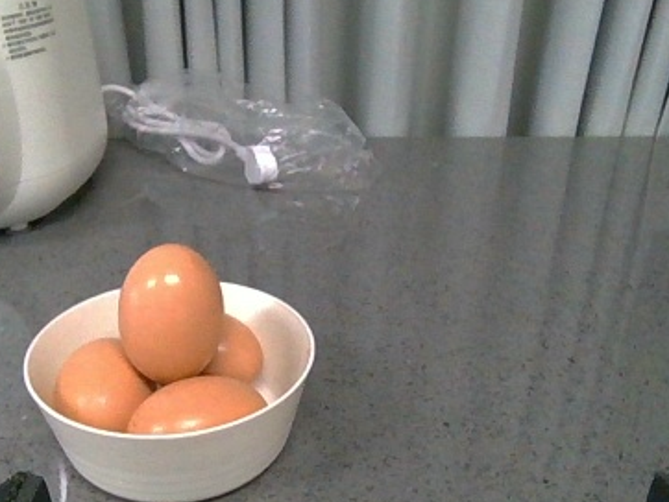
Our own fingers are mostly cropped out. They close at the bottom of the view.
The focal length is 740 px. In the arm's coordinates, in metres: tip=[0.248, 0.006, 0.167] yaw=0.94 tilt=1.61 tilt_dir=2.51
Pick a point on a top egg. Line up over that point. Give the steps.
Top egg: at (172, 310)
Spot straight below the gripper: below the image
Error right in the image: about -0.048 m
Error up in the image: about 0.172 m
Image right, in the arm's axes = (cos(yaw), sin(yaw)) = (cos(0.94), sin(0.94)) = (0.590, 0.808)
Image up, in the arm's axes = (-sin(yaw), cos(yaw)) = (-0.808, 0.590)
Move = error right * image right + error up * image up = -0.048 * (0.590, 0.808) + 0.172 * (-0.808, 0.590) = (-0.167, 0.063) m
Goal = tip + move = (0.248, 0.006) + (-0.167, 0.063) = (0.081, 0.069) m
Length of the move = sqrt((-0.167)^2 + 0.063^2) = 0.178 m
Lined up before the move (within 0.02 m)? 0.178 >= 0.02, so no
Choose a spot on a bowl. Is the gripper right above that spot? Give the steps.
Bowl: at (198, 458)
Spot straight below the gripper: below the image
Error right in the image: about -0.037 m
Error up in the image: about 0.132 m
Image right, in the arm's axes = (cos(yaw), sin(yaw)) = (cos(0.94), sin(0.94)) = (0.590, 0.808)
Image up, in the arm's axes = (-sin(yaw), cos(yaw)) = (-0.808, 0.590)
Move = error right * image right + error up * image up = -0.037 * (0.590, 0.808) + 0.132 * (-0.808, 0.590) = (-0.128, 0.048) m
Goal = tip + move = (0.248, 0.006) + (-0.128, 0.048) = (0.120, 0.054) m
Length of the move = sqrt((-0.128)^2 + 0.048^2) = 0.137 m
Lined up (within 0.02 m)? 0.137 >= 0.02, so no
